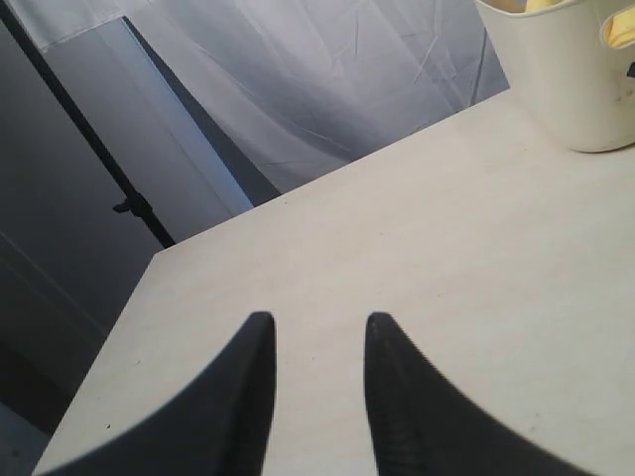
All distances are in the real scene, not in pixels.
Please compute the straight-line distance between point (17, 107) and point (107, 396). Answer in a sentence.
The actual distance between point (17, 107) and point (107, 396) is close to 82.8 centimetres.
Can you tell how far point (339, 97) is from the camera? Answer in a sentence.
The scene depth at point (339, 97) is 84.6 centimetres.
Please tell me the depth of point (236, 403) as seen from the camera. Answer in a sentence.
Relative to the camera, point (236, 403) sits at a depth of 7.7 centimetres.
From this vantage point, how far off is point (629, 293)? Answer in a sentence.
The distance between the lens and point (629, 293) is 31.6 centimetres.
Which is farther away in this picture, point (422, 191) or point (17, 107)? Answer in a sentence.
Looking at point (422, 191) and point (17, 107), the one further back is point (17, 107).
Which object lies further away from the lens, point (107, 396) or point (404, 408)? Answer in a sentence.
Depth comparison of point (107, 396) and point (404, 408): the farther is point (107, 396).
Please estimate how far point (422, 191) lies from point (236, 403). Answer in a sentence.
The distance from point (422, 191) to point (236, 403) is 48.7 centimetres.
